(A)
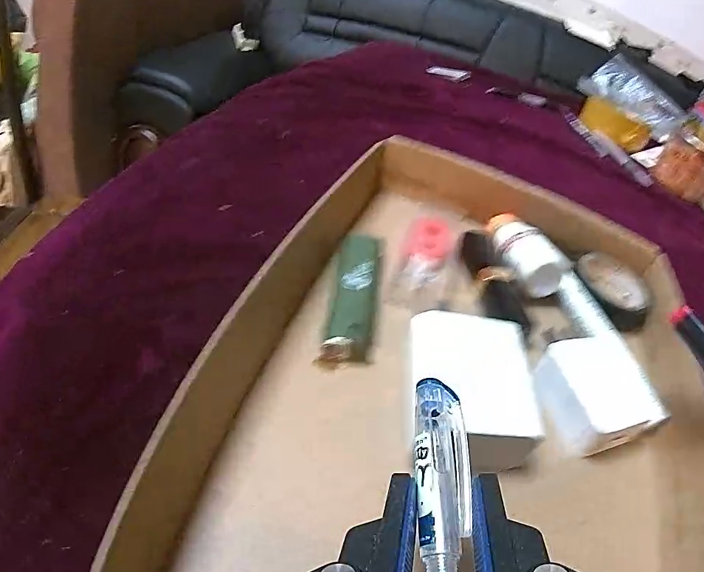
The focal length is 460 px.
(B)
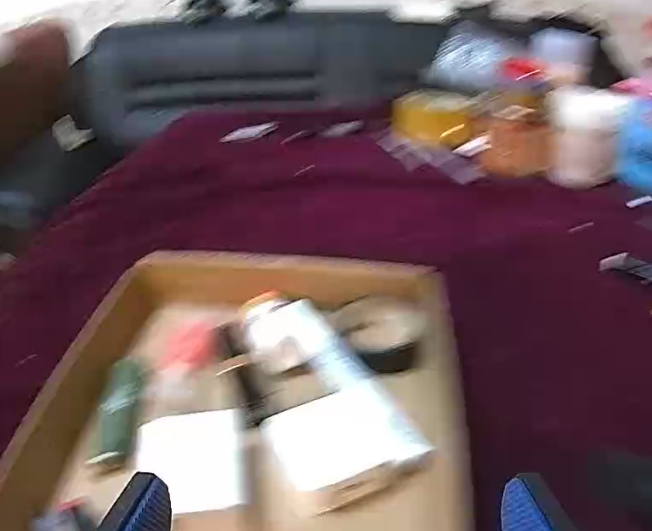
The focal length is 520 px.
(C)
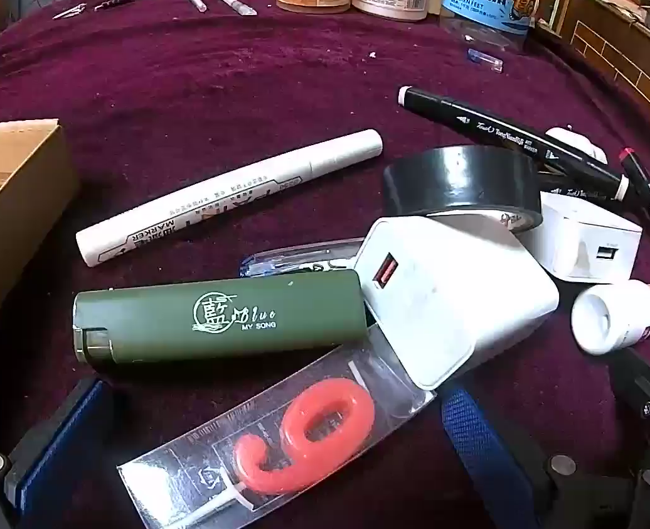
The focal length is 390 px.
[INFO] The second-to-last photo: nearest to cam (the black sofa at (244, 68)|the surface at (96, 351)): the surface at (96, 351)
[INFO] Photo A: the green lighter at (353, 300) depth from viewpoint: 8 inches
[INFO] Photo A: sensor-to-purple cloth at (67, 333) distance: 7 inches
